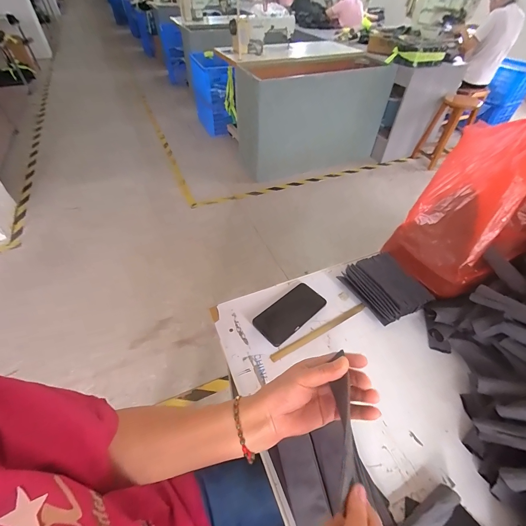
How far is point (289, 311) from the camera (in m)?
0.603
